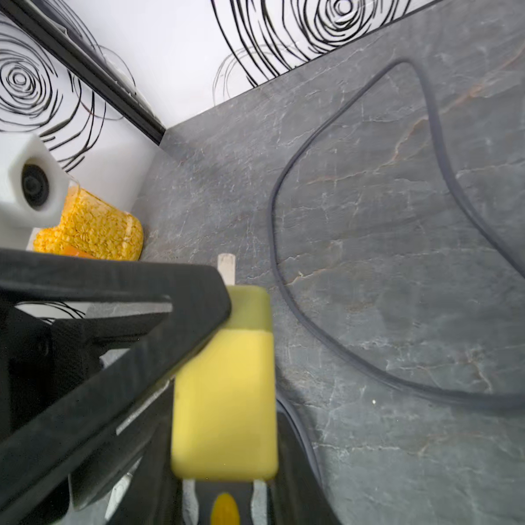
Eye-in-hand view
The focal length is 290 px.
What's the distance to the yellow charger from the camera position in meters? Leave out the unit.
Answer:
0.069
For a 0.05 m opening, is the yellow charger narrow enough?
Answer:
yes
